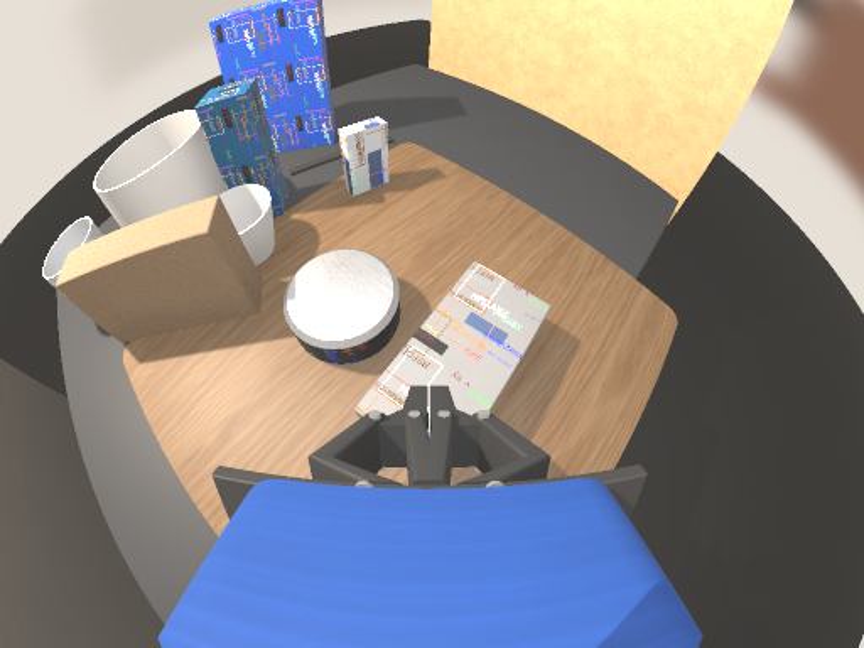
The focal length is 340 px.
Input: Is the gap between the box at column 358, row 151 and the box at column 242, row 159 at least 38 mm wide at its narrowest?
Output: yes
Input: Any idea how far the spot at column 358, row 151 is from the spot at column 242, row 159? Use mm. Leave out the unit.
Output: 109
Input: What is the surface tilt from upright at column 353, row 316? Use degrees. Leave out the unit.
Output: 90
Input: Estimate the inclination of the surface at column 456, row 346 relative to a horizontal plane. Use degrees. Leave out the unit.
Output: 0
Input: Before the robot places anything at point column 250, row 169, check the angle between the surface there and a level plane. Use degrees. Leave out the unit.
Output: 90
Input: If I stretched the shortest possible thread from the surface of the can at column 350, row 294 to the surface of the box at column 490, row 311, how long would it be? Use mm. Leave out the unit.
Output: 22
